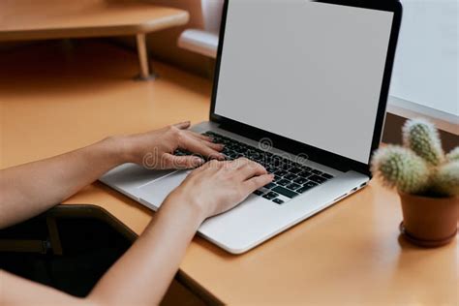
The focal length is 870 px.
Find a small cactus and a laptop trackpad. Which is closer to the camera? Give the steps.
Small cactus: at (401, 169), depth ~ 107.9 cm
Laptop trackpad: at (161, 188), depth ~ 131.2 cm
Compare the depths: 107.9 < 131.2
Closer to the camera: small cactus
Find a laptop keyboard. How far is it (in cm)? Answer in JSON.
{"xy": [274, 165], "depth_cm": 134.5}
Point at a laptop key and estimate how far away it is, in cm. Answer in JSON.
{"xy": [285, 192], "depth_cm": 126.3}
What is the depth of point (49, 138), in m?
1.569
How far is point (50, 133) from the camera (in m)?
1.600
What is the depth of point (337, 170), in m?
1.311
